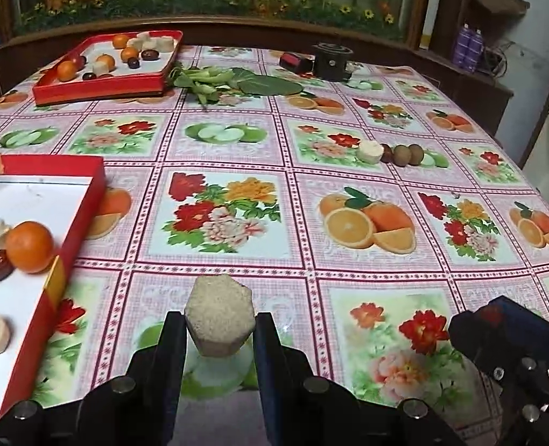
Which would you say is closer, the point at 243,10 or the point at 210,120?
the point at 210,120

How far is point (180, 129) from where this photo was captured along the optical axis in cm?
34.2

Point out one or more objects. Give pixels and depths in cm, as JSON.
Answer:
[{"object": "pale hexagonal fruit chunk", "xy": [219, 317], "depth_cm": 11.0}]

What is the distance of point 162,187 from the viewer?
267 mm

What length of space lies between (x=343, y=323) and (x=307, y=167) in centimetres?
16.7

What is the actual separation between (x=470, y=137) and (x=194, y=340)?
51.1 cm

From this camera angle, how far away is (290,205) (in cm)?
27.3

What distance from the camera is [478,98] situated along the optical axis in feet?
4.23

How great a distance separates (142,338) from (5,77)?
1500 millimetres

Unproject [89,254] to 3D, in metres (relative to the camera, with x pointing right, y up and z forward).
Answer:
(-0.126, -0.021, 0.203)

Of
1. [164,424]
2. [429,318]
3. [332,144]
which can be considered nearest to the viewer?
[164,424]

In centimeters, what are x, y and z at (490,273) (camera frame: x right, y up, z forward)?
(19.8, -4.2, 25.2)

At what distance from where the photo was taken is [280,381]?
83 mm

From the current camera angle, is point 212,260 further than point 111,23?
No

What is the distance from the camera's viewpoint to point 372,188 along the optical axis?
31.2cm

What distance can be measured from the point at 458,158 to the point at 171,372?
1.451 feet

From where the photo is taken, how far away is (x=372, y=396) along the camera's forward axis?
0.16 metres

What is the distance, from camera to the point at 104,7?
99.3cm
